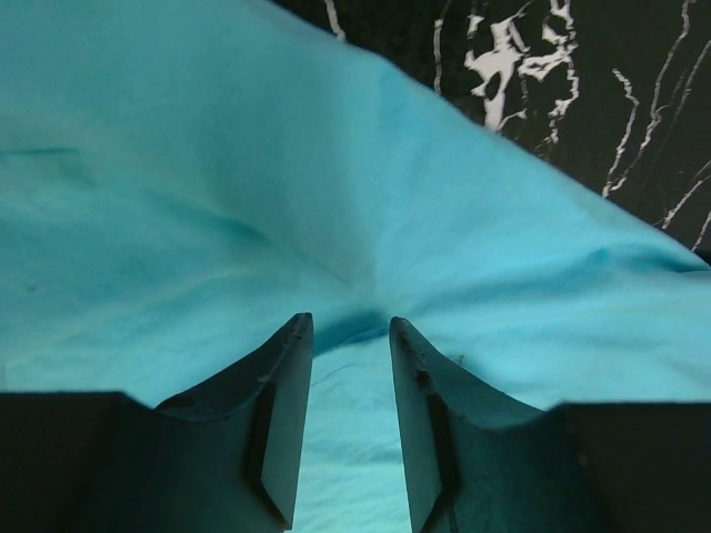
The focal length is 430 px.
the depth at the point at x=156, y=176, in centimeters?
12.8 cm.

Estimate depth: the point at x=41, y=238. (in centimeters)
12.7 cm.

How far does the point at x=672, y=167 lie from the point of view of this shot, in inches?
7.8 in.

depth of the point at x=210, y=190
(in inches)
5.3 in.

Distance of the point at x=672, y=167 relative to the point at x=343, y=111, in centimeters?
16.3 cm.

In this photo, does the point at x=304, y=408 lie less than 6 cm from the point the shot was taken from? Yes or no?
No.

